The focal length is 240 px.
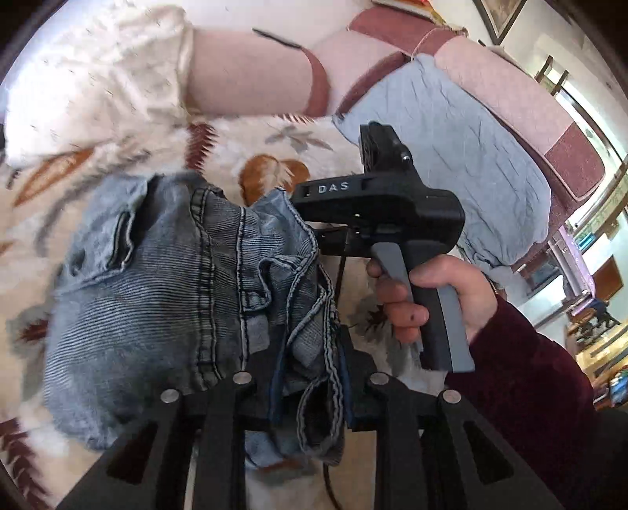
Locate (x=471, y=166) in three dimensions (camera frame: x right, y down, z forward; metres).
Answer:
(0.392, -0.246, 0.444)

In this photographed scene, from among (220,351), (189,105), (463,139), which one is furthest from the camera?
(463,139)

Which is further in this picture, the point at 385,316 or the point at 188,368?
the point at 385,316

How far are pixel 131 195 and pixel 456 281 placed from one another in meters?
0.23

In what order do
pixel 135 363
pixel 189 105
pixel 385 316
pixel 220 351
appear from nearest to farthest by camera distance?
1. pixel 135 363
2. pixel 220 351
3. pixel 385 316
4. pixel 189 105

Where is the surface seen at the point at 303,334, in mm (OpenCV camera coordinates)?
(-3, 29, 102)

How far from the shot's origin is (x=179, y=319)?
0.10 metres

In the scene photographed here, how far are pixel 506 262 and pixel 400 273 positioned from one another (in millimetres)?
491

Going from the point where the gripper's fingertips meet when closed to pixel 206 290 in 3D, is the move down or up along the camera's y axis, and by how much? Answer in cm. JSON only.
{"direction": "up", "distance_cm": 2.3}

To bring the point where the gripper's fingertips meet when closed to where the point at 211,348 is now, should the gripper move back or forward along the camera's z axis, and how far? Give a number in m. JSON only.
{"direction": "back", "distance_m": 0.022}

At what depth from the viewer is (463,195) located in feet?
1.56

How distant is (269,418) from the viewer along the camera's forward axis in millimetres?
60

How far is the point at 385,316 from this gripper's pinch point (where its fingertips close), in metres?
0.16

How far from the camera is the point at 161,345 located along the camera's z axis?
0.299 feet

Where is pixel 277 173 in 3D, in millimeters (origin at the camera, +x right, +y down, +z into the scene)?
(-51, -150, 356)

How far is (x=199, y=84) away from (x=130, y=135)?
0.19 meters

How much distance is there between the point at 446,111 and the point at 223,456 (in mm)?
703

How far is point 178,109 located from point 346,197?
363 mm

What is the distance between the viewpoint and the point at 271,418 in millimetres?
61

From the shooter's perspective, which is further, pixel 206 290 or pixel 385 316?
pixel 385 316

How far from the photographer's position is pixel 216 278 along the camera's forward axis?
0.12 meters

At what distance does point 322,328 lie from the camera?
10.4cm

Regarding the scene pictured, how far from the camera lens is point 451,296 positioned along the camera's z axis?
0.16 m

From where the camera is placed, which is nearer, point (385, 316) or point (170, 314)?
point (170, 314)

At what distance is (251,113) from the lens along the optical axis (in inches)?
18.71

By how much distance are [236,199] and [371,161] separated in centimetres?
18.0

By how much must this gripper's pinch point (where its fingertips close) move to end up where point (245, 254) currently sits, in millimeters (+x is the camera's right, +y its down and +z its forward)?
(-37, -43, 4)
